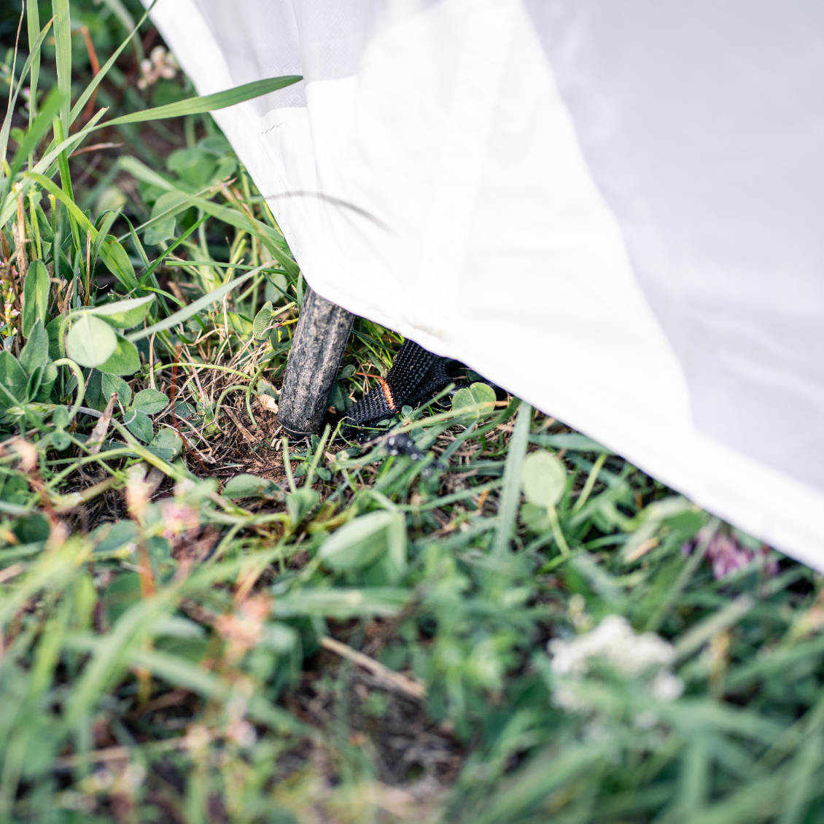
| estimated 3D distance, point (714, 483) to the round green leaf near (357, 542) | 5 in |
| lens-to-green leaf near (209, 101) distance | 12 in |
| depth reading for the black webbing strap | 13 in |
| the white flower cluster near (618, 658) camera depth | 8 in |
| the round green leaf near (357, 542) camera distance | 10 in |
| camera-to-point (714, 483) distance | 10 in |
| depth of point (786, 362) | 10 in |
